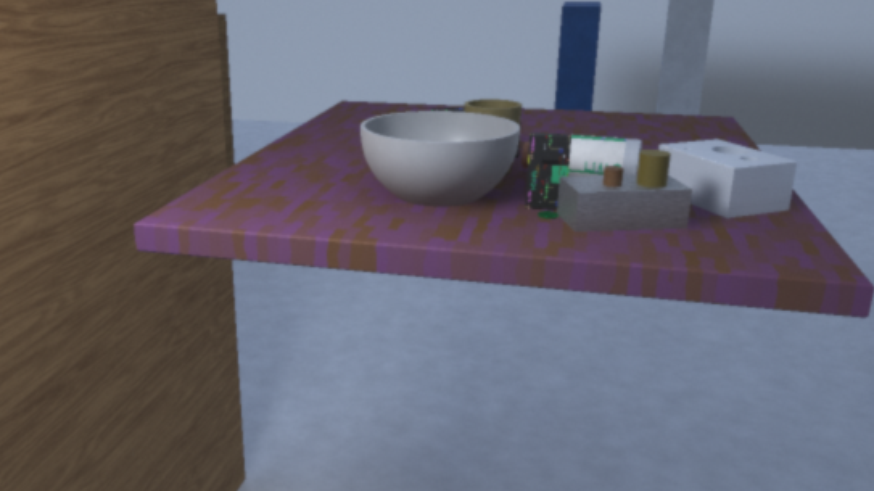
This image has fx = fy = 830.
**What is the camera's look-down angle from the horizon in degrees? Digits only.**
19

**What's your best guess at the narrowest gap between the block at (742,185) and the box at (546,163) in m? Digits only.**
0.132

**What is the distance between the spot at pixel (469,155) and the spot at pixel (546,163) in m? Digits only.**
0.086

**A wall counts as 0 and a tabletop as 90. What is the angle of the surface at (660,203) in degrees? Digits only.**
0

